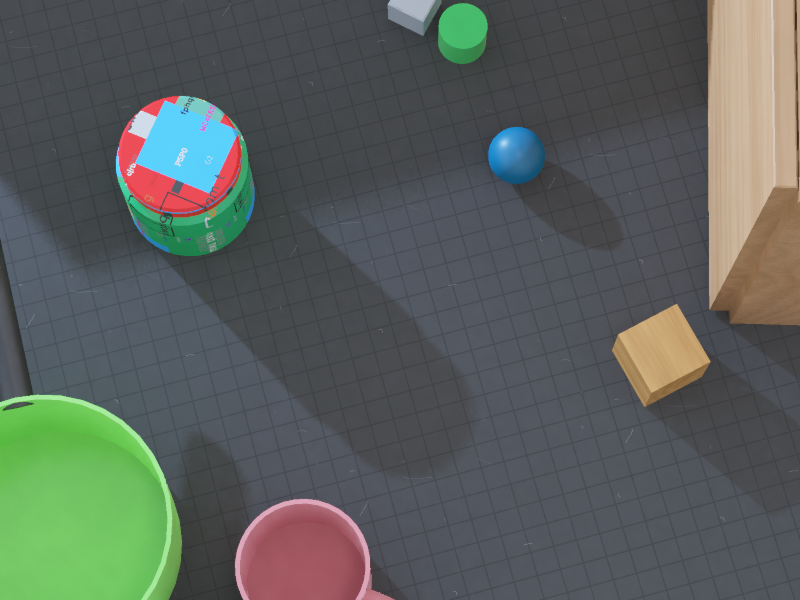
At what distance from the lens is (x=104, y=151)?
1606mm

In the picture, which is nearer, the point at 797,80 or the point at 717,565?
the point at 797,80

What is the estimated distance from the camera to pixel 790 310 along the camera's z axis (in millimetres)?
1536

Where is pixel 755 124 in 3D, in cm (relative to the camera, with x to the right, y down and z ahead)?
(21.7, -10.7, 138.2)

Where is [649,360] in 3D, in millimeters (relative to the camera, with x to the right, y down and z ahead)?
(168, 41, 1520)

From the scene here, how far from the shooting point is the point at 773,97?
4.325 feet

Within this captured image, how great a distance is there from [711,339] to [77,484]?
0.45 metres

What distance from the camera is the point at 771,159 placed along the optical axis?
1315mm

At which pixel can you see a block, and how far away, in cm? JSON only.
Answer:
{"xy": [660, 355], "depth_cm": 152.1}

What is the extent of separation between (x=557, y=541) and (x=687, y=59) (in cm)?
36.2

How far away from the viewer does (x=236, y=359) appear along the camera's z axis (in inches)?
61.69

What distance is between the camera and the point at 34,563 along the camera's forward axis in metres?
1.53

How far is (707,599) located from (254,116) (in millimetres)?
464

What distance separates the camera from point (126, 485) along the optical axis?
1.54 m

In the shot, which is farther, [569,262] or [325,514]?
[569,262]

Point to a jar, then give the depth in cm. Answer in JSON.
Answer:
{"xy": [185, 176], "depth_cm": 149.7}

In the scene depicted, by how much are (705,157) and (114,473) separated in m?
0.47

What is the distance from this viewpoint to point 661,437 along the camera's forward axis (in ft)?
5.09
